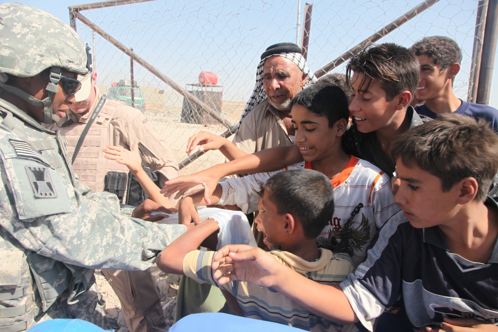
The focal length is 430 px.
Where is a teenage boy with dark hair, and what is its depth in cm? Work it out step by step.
Pixel: (367, 106)
Endpoints: (168, 194), (417, 80)
Size in pixels = sqrt((417 - 168)^2 + (194 - 80)^2) = 274 px
Actual size: about 85.3 cm
Distance from the camera = focal length * actual size / size in pixels = 430 * 85.3 / 274 = 133.9 cm
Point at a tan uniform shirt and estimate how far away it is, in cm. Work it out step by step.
Pixel: (119, 136)
Endpoints: (48, 125), (174, 156)
Size in pixels = sqrt((174 - 48)^2 + (156 - 125)^2) = 130 px
Actual size: about 57.6 cm
Distance from the camera = focal length * actual size / size in pixels = 430 * 57.6 / 130 = 190.5 cm
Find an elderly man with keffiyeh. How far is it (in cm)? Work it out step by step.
Pixel: (273, 98)
Endpoints: (252, 152), (294, 44)
Size in pixels = sqrt((294 - 252)^2 + (152 - 44)^2) = 116 px
Actual size: about 49.4 cm
Distance from the camera = focal length * actual size / size in pixels = 430 * 49.4 / 116 = 183.1 cm
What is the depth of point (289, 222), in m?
1.201
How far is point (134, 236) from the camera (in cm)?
125.8
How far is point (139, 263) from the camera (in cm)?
125.4
